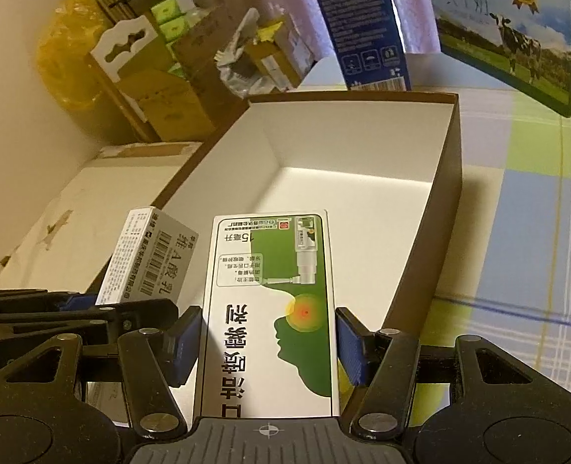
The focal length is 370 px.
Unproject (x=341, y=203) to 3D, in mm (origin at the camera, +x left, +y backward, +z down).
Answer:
(-59, -397, -31)

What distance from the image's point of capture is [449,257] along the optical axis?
1.037 feet

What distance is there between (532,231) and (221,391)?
0.32m

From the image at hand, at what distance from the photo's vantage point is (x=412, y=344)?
0.284 ft

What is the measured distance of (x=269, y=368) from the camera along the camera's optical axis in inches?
4.41

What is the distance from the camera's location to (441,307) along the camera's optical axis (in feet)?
0.95

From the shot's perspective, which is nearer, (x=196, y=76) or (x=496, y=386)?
(x=496, y=386)

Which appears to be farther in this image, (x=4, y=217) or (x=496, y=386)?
(x=4, y=217)

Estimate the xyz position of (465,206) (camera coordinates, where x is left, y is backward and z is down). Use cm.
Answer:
(-17.9, -34.3, -2.4)

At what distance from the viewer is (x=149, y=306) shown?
0.576ft

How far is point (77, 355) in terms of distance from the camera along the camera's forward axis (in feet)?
0.24

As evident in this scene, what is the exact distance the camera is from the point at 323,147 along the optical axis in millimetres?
410

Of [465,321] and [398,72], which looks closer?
[465,321]

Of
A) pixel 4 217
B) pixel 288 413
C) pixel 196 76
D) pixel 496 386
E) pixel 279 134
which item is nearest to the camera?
pixel 496 386

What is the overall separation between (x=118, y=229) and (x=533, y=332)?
1.04 meters

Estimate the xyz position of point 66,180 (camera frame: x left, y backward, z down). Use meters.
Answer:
(0.916, -1.368, -0.213)

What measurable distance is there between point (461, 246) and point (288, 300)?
251 millimetres

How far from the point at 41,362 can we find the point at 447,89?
1.790 ft

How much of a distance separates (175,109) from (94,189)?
44.9 centimetres

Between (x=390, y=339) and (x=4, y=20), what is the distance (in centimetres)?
163.6

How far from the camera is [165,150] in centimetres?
121.6

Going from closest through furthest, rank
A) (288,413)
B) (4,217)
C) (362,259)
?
(288,413)
(362,259)
(4,217)

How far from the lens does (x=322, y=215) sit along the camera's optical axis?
146mm
